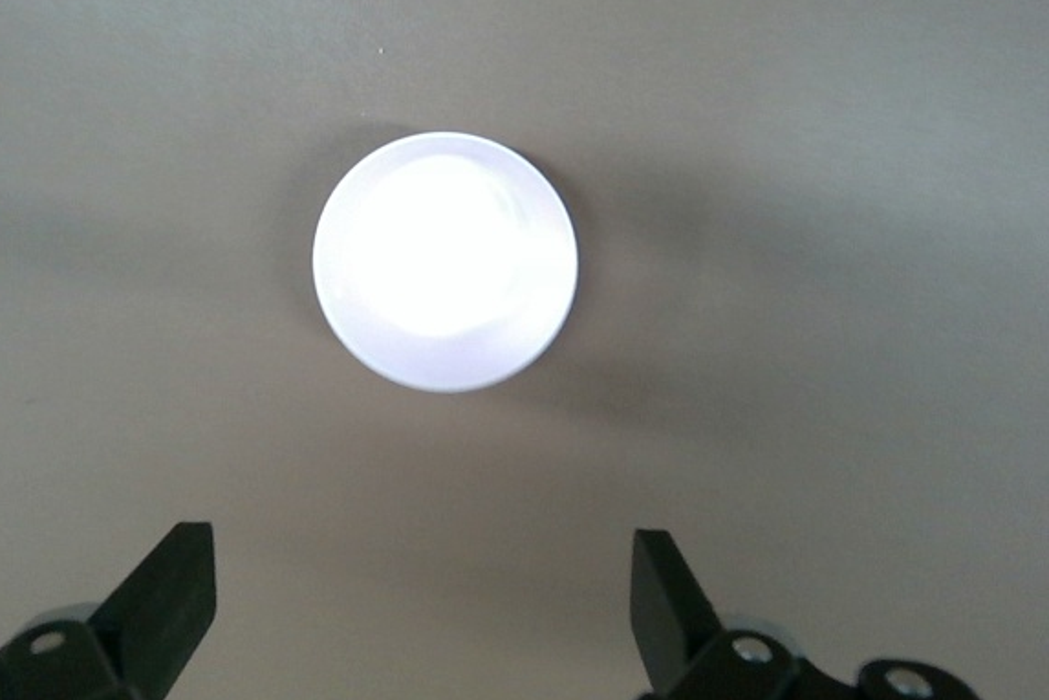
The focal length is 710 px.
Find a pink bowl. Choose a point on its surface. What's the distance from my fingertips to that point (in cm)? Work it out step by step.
Where the fingertips would meet: at (424, 569), depth: about 16.4 cm
Pink bowl: at (447, 259), depth: about 34.6 cm
Forward = object depth - fingertip depth = 34.6 - 16.4 = 18.2 cm
Right of the fingertips: about 0.0 cm
Down from the fingertips: about -8.3 cm
Straight-line distance = sqrt(forward^2 + right^2 + down^2) = sqrt(18.2^2 + 0.0^2 + (-8.3)^2) = 20.0 cm
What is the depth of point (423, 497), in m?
0.395
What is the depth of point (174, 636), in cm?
13.1
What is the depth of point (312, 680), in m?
0.427
